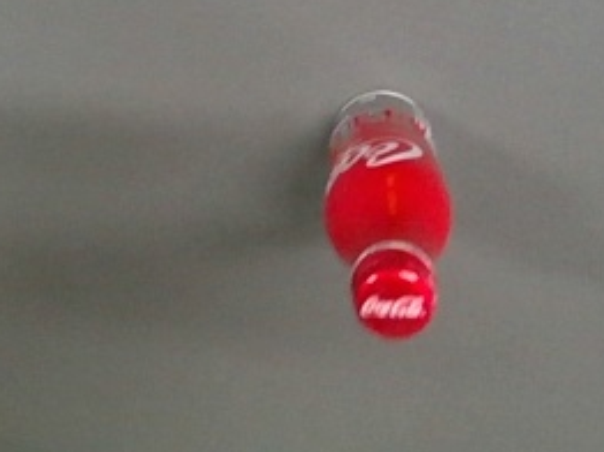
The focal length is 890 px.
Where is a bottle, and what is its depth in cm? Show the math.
Location: (388, 208)
Edge pixels: (326, 214), (450, 214)
Apparent span = 450 − 326 = 124 px
Real span ≈ 4.7 cm
Depth = focal length × real span ÷ apparent span = 890 × 4.7 ÷ 124 = 33.7 cm
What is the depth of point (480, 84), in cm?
45.4
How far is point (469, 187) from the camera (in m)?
0.473
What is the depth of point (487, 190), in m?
0.472
